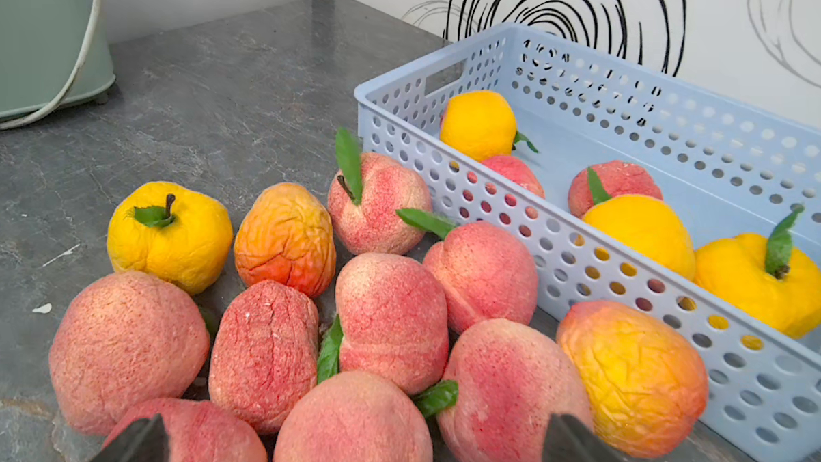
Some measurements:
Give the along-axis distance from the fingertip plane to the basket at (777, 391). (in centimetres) Approximately 9.5 centimeters.
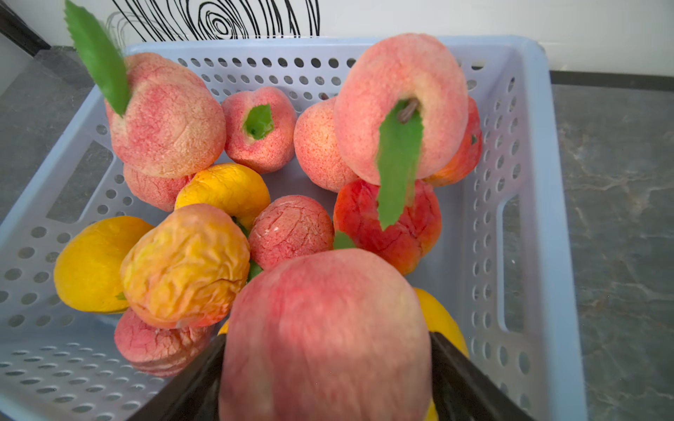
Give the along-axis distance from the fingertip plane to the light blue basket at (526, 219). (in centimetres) Approximately 4.0 centimeters.
